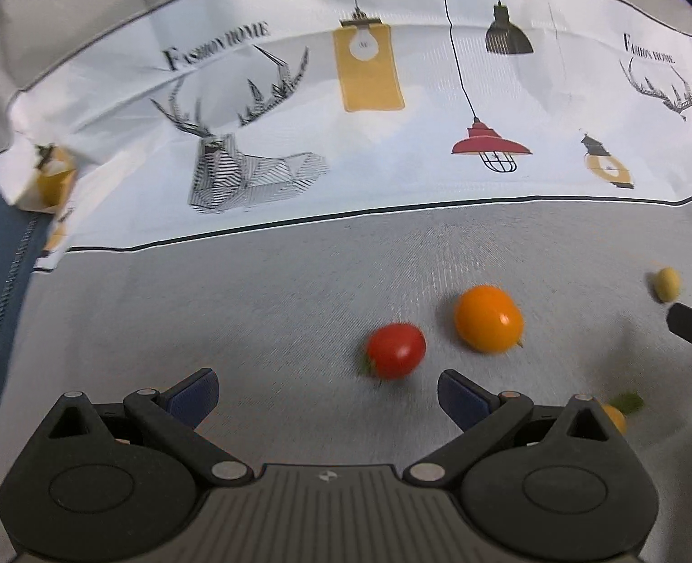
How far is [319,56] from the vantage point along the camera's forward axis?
0.941 ft

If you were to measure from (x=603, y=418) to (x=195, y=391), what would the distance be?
13.6 centimetres

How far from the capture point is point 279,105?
0.30 meters

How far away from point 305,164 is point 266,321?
144 millimetres

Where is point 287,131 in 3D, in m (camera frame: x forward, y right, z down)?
(0.296, -0.054, -0.143)

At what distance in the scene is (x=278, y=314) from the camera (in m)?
0.21

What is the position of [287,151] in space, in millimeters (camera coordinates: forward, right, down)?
(287, -52, -118)

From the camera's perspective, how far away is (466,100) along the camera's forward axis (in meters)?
0.30

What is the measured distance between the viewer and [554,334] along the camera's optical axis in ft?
0.60

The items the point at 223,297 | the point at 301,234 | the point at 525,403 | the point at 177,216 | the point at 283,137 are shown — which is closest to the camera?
the point at 525,403

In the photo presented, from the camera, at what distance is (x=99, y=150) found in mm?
306

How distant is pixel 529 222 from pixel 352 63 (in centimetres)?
23.1

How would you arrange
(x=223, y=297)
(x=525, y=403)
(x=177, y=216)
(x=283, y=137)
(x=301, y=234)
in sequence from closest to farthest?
1. (x=525, y=403)
2. (x=223, y=297)
3. (x=301, y=234)
4. (x=177, y=216)
5. (x=283, y=137)

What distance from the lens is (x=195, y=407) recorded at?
0.358 feet

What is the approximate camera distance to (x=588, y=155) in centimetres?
26.3

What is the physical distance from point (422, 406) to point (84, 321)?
0.26 meters

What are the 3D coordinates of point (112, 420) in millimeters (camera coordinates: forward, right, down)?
(75, -68, 40)

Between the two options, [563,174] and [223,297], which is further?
[563,174]

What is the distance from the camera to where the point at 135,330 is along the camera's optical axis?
8.27 inches

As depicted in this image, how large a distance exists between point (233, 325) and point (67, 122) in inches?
13.29

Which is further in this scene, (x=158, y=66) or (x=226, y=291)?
(x=158, y=66)

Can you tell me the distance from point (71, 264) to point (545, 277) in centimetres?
40.0
